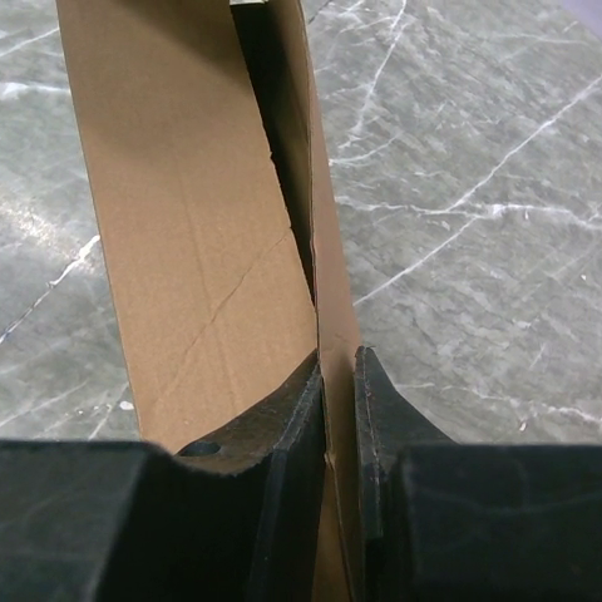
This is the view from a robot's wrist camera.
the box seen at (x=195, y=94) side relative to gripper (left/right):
left
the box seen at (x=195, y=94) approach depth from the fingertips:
9 cm
